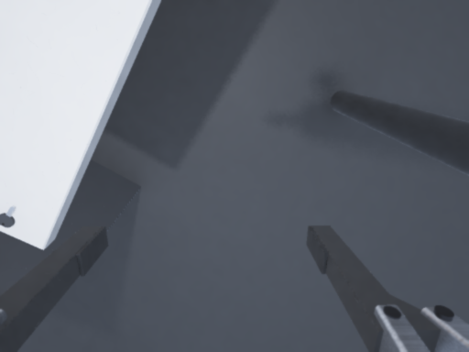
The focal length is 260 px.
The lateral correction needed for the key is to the left.
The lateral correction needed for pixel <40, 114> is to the left.
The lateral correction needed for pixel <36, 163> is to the left.
